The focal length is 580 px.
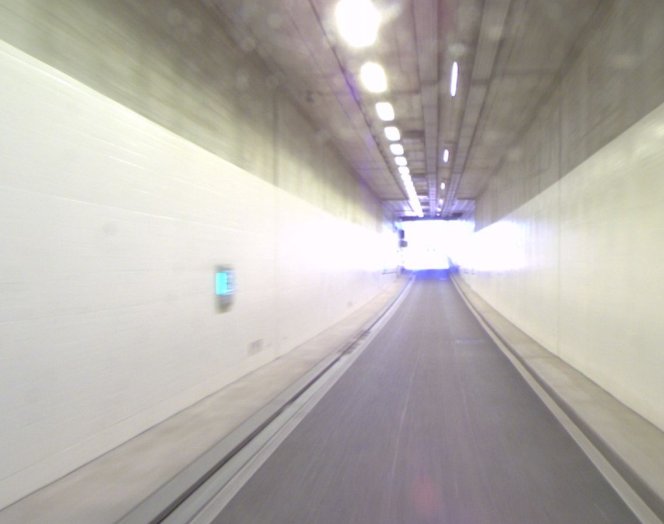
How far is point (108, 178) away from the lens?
525cm

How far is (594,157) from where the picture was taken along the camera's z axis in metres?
7.30

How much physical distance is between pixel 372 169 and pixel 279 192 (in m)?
9.42

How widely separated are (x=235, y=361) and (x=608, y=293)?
197 inches

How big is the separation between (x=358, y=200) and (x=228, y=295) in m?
13.6

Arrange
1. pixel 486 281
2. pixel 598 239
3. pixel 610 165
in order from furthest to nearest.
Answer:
pixel 486 281 > pixel 598 239 > pixel 610 165

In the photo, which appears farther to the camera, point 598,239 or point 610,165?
point 598,239

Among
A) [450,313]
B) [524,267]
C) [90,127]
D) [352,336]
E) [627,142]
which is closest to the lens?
[90,127]

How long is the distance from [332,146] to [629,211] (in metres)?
10.6

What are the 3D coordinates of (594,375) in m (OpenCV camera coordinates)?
(3.43, 1.49, 7.27)

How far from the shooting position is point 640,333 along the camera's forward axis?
218 inches

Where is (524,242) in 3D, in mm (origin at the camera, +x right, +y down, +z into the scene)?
(4530, -463, 13296)

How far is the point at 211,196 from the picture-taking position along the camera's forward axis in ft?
24.4

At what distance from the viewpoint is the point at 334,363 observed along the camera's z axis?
1063cm

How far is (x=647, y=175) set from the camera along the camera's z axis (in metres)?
5.37

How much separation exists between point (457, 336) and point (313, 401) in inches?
263

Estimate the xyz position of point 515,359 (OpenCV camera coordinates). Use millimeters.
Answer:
(3331, 1761, 10230)

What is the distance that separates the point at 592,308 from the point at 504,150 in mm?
9485

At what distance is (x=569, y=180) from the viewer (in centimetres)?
870

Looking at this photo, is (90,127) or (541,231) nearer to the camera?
(90,127)

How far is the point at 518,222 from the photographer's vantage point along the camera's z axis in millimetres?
14243

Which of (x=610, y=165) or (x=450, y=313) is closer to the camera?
(x=610, y=165)

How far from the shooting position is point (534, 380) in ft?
26.9
